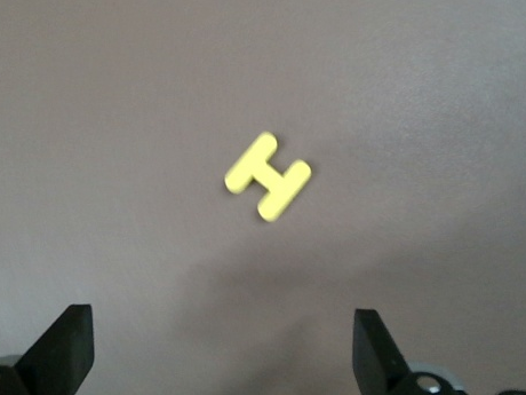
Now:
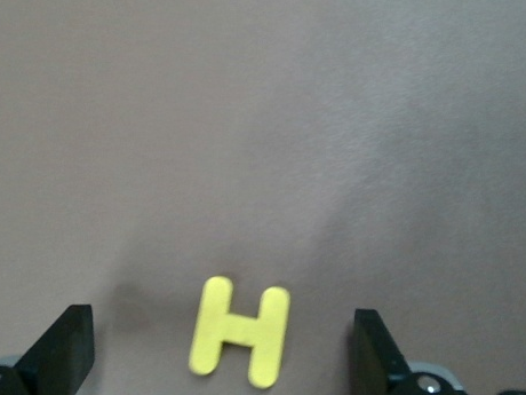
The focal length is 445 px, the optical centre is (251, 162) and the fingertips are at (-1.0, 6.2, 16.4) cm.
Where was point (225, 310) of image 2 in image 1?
[264, 159]
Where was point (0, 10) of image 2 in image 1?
out of view
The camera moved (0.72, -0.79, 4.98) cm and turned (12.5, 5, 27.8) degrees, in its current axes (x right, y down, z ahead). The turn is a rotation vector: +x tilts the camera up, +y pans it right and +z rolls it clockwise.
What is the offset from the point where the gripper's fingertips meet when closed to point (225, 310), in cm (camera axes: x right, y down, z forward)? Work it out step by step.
In image 1: (264, 159)
Lens distortion: small
Corrected for the turn = (264, 159) rotated by (-12.5, -5, -27.8) degrees = (247, 257)
Shift in y = 257 - 310 = -53 px
Pixels from centre = 257 - 162 = 95 px
Depth = (focal length * move down - pixels from centre * move ahead) / shift = (445 * (-0.79) - 95 * 4.98) / (-53) = (-351.55 - 473.1) / (-53) = -824.65 / (-53) = 15.6 cm
Right of the camera = (x - centre x) * depth / focal length = (225 - 251) * 15.6 / 445 = -0.9 cm
Down from the camera = (y - centre y) * depth / focal length = (310 - 162) * 15.6 / 445 = 5.2 cm
From the fingertips = (right, down, depth) - fingertips = (-0.9, 5.2, 15.6) - (-1.0, 6.2, 16.4) = (0.1, -1.0, -0.8) cm
Would the fingertips close on that exact spot? maybe
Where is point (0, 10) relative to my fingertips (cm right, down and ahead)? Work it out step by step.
In image 1: out of view, so can't triangulate
Estimated depth ≈ 20.6 cm
Right of the camera ≈ -11.8 cm
Down from the camera ≈ -7.1 cm
From the fingertips = (right, down, depth) - fingertips = (-11.8, -7.1, 20.6) - (-1.0, 6.2, 16.4) = (-10.8, -13.3, 4.2) cm
Would the fingertips close on that exact spot? no
